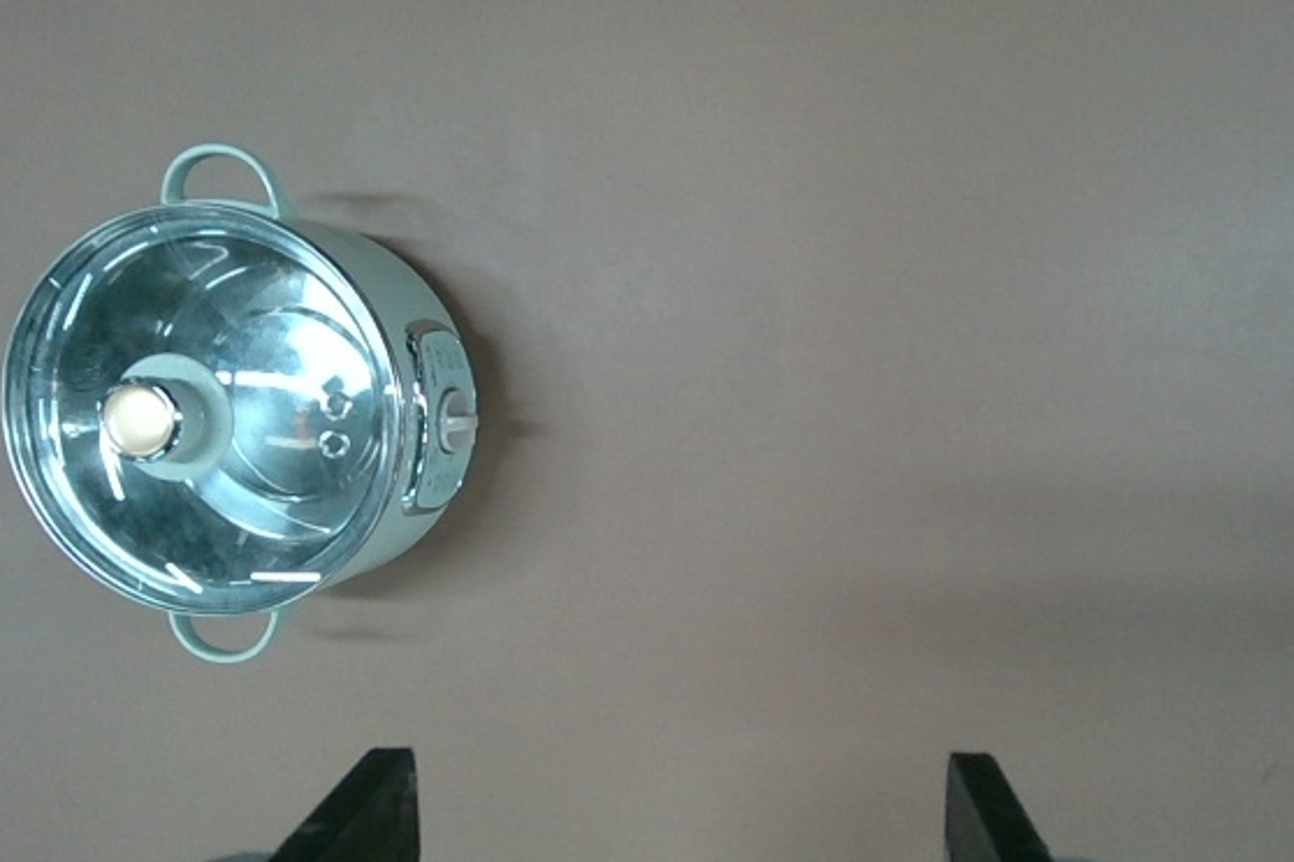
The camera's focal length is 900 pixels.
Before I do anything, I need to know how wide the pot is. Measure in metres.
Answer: 0.252 m
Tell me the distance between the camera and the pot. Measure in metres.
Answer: 0.491 m
